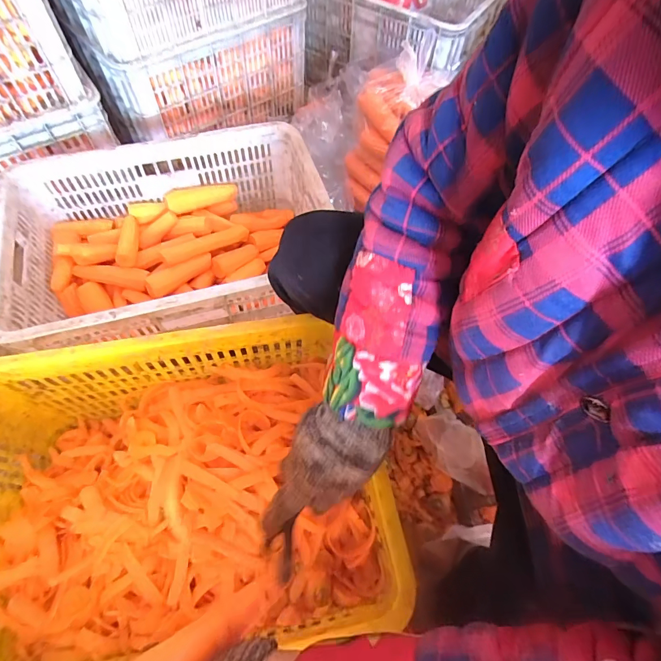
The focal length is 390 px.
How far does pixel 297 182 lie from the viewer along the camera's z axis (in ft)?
2.485

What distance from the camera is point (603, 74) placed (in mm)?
141

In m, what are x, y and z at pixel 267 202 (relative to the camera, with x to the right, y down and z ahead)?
(-0.150, -0.302, 0.891)

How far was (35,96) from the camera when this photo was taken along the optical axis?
68.6 cm

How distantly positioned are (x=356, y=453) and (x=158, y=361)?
0.339m

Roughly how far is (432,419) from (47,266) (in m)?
0.754

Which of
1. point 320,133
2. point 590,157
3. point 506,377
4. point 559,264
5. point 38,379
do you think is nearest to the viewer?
point 590,157

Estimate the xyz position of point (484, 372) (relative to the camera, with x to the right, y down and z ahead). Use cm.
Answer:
(10.3, 2.8, 26.3)

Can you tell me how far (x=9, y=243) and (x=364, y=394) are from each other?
61.3 centimetres

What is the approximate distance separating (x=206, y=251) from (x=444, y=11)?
110.6 cm

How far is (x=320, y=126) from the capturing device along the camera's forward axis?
993 millimetres

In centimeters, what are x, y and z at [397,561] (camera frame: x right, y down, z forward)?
(6.8, 23.6, 41.3)

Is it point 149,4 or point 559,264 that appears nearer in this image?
point 559,264

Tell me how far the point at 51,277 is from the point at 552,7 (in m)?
0.795

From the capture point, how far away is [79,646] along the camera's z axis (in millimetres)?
479

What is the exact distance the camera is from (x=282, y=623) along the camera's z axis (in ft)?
1.420

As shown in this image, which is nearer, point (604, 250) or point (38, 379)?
point (604, 250)

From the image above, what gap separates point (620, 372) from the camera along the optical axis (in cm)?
18.1

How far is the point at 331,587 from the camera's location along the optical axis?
459mm

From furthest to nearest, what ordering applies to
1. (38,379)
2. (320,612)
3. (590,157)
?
(38,379)
(320,612)
(590,157)

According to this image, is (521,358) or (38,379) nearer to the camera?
(521,358)

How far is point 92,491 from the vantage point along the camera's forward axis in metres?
0.520

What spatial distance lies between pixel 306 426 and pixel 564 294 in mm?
253
